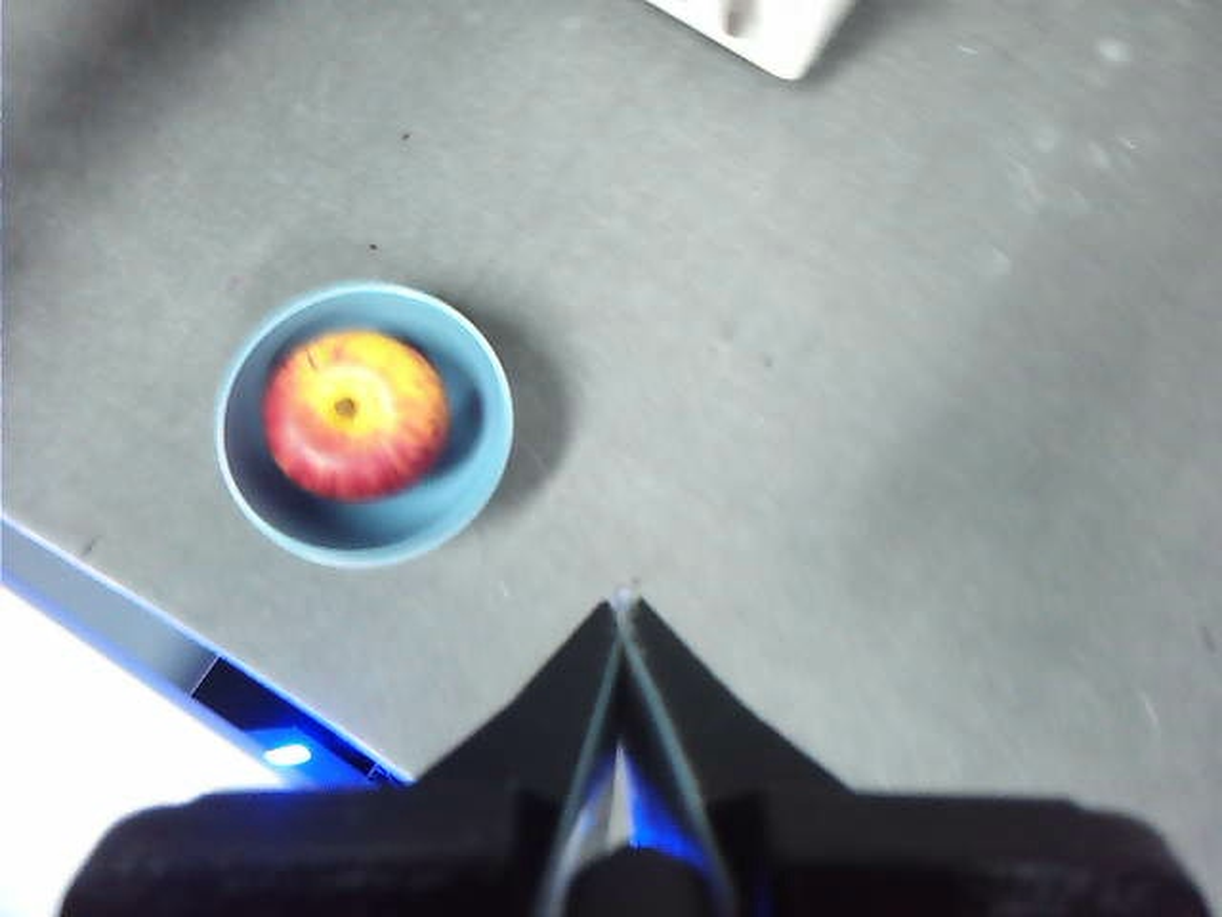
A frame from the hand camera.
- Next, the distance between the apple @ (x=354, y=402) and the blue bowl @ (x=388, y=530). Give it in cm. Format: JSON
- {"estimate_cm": 6.7}
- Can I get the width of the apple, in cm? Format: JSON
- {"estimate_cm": 7.2}
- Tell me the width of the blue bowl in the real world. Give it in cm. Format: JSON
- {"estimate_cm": 12.0}
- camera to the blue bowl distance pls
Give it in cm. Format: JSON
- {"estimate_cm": 38.9}
